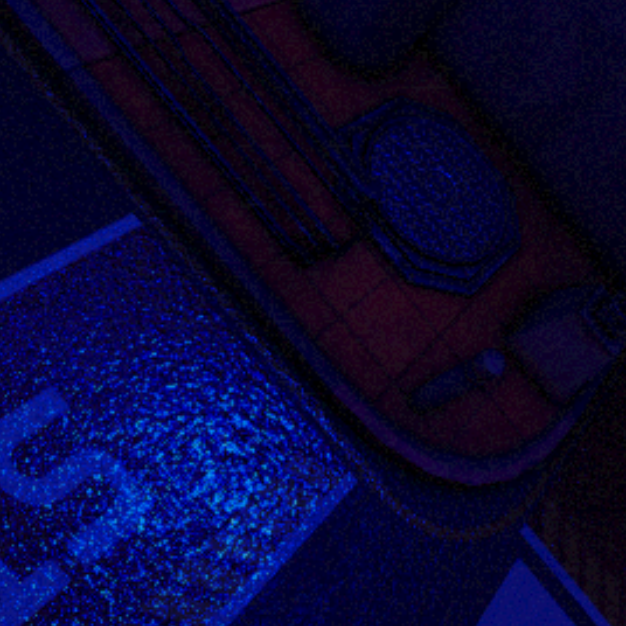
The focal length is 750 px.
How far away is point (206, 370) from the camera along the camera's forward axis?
230 inches

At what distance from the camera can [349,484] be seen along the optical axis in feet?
19.6

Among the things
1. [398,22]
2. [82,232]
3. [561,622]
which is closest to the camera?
[82,232]

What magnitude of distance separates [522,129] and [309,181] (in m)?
2.71

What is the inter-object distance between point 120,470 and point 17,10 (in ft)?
11.6

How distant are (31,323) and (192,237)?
4.26 ft

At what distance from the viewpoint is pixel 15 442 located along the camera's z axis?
16.9 ft

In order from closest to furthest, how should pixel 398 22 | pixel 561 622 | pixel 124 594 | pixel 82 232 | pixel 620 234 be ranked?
pixel 124 594 < pixel 82 232 < pixel 561 622 < pixel 398 22 < pixel 620 234

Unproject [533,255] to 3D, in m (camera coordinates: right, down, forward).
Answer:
(2.35, -0.61, 7.58)

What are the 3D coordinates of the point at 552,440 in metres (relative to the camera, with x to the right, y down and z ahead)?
(2.25, 1.18, 6.76)

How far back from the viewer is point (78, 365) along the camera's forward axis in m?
5.48

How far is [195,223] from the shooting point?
6.03 metres

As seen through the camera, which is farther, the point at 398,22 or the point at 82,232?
the point at 398,22

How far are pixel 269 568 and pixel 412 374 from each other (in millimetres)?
1874

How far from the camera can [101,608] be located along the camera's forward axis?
502 cm

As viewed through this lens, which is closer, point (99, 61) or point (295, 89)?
point (295, 89)

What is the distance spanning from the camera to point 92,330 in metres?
5.61

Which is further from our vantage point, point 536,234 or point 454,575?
point 536,234

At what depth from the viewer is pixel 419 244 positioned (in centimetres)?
680

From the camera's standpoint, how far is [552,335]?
21.7ft

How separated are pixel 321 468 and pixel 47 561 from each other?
1.89 metres

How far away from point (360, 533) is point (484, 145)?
4.30 metres

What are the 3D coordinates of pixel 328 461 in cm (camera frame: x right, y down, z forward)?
(17, 113, 598)
